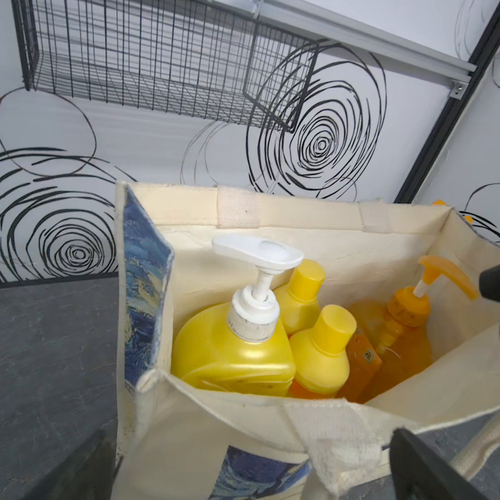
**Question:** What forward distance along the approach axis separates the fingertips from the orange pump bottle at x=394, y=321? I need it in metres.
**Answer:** 0.191 m in the pointing direction.

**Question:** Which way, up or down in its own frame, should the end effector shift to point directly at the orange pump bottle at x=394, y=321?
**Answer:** You'd move down.

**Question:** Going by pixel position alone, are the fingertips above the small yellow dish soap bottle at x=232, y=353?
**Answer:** No.

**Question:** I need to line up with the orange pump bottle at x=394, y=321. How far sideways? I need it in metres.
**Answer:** My estimate is 0.146 m right.

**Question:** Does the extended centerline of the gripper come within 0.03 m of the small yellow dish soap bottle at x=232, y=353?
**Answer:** No.

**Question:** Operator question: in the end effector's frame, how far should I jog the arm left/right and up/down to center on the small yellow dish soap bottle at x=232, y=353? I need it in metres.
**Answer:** Move 0.012 m left and 0.057 m down.

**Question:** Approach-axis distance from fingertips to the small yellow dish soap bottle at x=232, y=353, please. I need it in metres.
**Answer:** Around 0.101 m to go.

